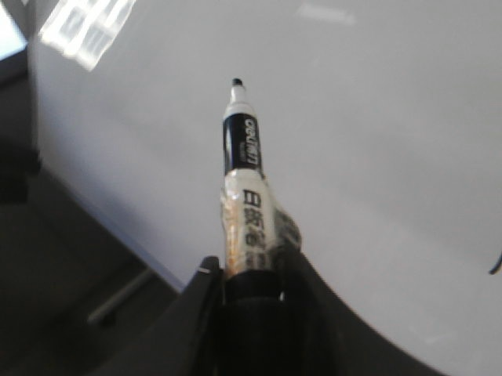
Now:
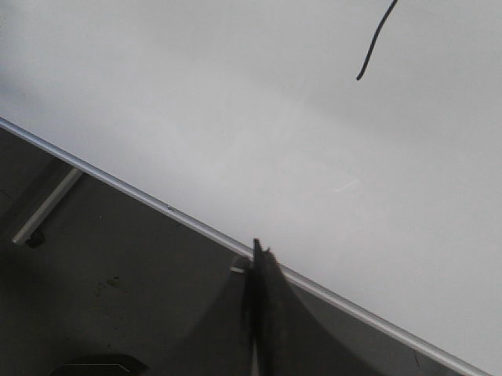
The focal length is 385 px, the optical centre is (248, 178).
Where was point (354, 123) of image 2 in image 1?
[479, 322]
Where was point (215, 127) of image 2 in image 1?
hidden
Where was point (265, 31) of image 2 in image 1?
[378, 204]
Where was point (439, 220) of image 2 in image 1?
out of view
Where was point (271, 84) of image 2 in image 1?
[378, 257]
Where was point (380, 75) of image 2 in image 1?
out of view
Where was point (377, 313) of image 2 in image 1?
out of view
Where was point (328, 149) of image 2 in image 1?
[442, 343]
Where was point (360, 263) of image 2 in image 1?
out of view
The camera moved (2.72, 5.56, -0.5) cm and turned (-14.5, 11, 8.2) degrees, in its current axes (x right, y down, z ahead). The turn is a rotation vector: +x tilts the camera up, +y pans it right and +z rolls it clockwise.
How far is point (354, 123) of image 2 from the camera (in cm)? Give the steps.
Match in image 1: (479, 322)
Lens distortion: small
With the camera's turn undone = (479, 322) rotated by (14.5, -11, -8.2) degrees = (389, 187)
Disparity in y = 187 − 123 = 64 px
Pixels from centre = 187 − 178 = 9 px
Depth = (focal length × move down − pixels from centre × move ahead) ÷ disparity = (385 × 5.56 − 9 × (-0.5)) ÷ 64 = (2140.6 − (-4.5)) ÷ 64 = 2145.1 ÷ 64 = 33.5 cm
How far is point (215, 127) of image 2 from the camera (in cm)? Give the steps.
Match in image 1: hidden, so can't triangulate
Depth by eye ≈ 41.1 cm
